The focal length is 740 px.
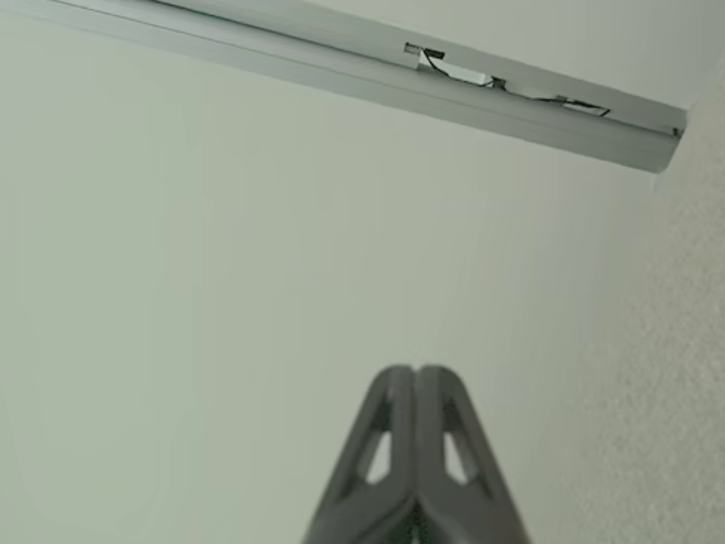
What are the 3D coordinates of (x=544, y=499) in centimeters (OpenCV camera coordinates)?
(10.8, 13.5, 41.9)

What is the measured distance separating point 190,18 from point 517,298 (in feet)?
1.325

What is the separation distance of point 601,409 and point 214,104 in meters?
0.463

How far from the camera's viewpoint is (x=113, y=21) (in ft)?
2.183

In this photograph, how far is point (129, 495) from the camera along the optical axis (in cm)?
96.6

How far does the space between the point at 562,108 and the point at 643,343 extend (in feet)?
1.251

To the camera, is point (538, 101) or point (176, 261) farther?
point (176, 261)

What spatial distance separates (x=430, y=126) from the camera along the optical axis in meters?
0.679

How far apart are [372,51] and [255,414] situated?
17.39 inches

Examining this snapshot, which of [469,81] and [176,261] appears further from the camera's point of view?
[176,261]

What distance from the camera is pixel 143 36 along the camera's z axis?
2.185ft

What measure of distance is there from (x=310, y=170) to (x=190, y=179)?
0.380ft

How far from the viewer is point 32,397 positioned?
0.888 meters

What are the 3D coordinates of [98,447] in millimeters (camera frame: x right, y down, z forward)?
(-328, 218, 923)

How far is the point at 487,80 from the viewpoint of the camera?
2.153 feet

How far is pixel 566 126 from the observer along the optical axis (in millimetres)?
673

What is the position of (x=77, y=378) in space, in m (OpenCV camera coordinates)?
(-0.329, 0.123, 0.867)

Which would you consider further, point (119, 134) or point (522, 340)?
point (522, 340)

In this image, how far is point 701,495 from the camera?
25.0 cm

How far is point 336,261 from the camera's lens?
757 millimetres

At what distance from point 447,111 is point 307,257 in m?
0.203
